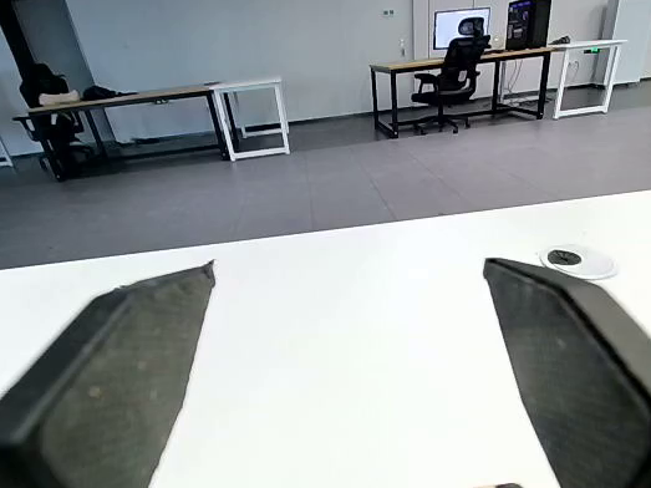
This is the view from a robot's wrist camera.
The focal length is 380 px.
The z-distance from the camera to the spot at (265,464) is 22.1cm.
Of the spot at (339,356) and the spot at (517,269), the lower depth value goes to the spot at (517,269).
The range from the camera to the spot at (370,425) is 23.8cm.
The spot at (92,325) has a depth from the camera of 6.1cm.
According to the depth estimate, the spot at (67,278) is 46.8cm from the camera.
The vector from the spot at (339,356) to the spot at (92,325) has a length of 25.1cm.
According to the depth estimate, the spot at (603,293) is 6.6cm from the camera.
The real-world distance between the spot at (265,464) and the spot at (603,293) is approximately 21.6cm.
